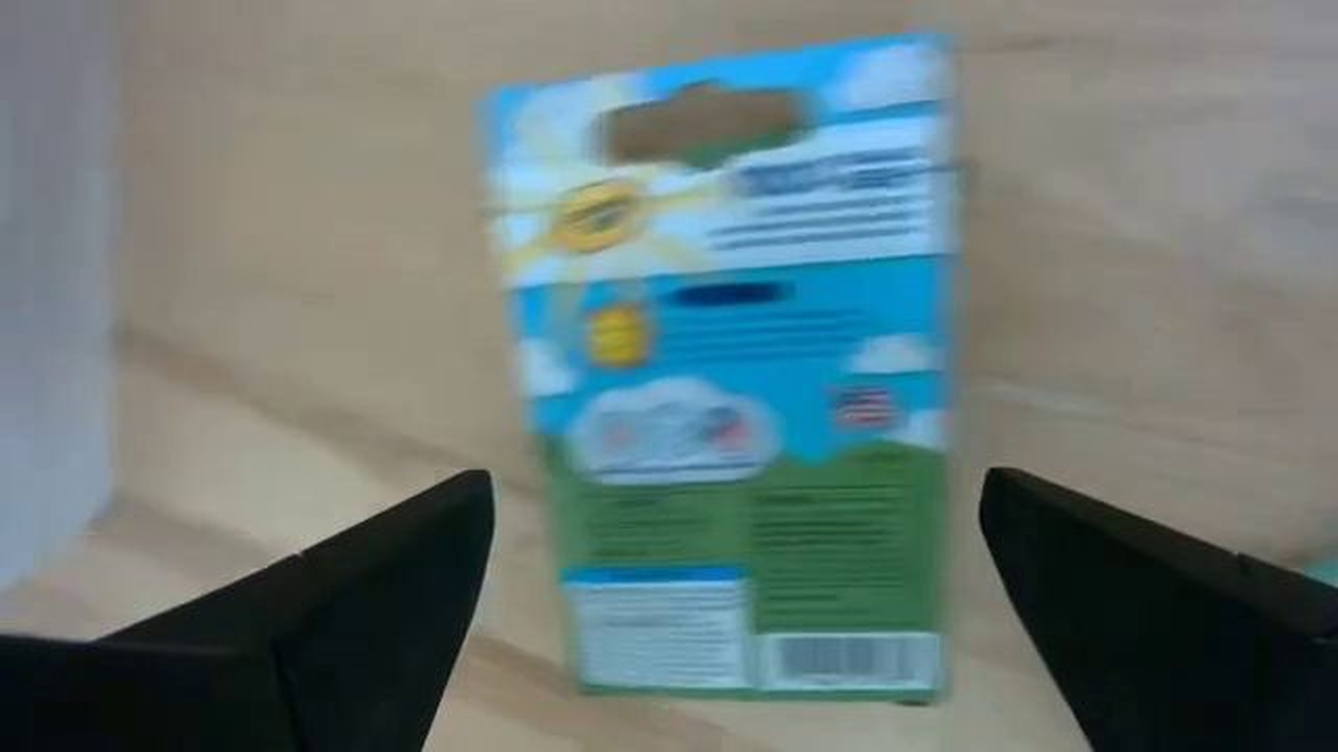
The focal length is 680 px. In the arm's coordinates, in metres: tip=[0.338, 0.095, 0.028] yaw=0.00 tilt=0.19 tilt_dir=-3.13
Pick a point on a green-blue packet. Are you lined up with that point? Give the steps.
Green-blue packet: pixel (722, 377)
Spot straight below the gripper: (739, 480)
Gap right in the picture ≈ -0.004 m
Gap up in the picture ≈ 0.018 m
Picture right, in the arm's axes = (cos(yaw), sin(yaw)) = (cos(0.00), sin(0.00)) = (1.000, 0.000)
Picture up, in the arm's axes = (-sin(yaw), cos(yaw)) = (0.000, 1.000)
Move = gap right × picture right + gap up × picture up = -0.004 × (1.000, 0.000) + 0.018 × (0.000, 1.000) = (-0.004, 0.018) m
Target = tip + move = (0.338, 0.095) + (-0.004, 0.018) = (0.334, 0.113) m
Length of the move = √((-0.004)² + 0.018²) = 0.018 m
Lined up (within 0.02 m)? 0.018 < 0.02, so yes
